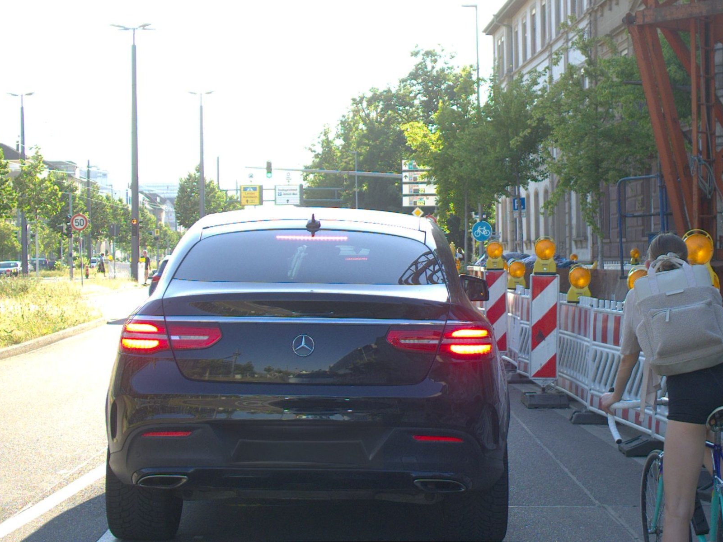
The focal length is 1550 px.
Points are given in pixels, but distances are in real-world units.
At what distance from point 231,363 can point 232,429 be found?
0.31 metres

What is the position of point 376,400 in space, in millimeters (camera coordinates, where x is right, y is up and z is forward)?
(67, -579, 6968)

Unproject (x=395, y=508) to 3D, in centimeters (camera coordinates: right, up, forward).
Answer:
(17, -119, 783)

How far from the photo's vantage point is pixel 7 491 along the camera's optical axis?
958 centimetres

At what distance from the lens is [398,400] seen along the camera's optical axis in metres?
6.97

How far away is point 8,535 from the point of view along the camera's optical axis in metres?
8.22

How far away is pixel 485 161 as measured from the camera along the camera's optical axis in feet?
142

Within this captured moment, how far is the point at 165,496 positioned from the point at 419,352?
1332 millimetres

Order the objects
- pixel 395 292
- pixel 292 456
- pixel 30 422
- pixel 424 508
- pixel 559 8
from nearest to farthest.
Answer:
1. pixel 292 456
2. pixel 395 292
3. pixel 424 508
4. pixel 30 422
5. pixel 559 8

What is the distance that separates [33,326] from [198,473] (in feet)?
63.9

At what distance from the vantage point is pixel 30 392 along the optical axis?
16.1 meters

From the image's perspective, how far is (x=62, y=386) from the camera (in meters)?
16.8

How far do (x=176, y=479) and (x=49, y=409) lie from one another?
7.74m

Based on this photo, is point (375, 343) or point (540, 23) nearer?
point (375, 343)

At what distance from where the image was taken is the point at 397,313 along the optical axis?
7052 millimetres

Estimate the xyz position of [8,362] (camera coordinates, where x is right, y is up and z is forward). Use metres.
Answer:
(-4.58, -1.18, 20.18)

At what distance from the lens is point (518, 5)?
6703 centimetres

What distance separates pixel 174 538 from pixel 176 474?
34.3 inches

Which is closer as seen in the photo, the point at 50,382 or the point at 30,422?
the point at 30,422

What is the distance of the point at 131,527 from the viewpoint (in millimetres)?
7572

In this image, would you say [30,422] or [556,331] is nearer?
[30,422]

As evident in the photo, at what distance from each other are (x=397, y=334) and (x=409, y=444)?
494 millimetres

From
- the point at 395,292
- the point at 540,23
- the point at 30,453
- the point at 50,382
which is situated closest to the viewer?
the point at 395,292
